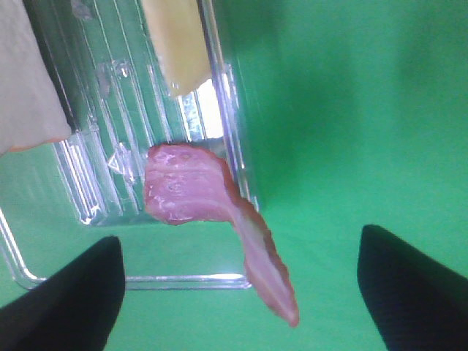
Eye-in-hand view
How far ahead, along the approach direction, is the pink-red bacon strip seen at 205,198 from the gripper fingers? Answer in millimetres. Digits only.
74

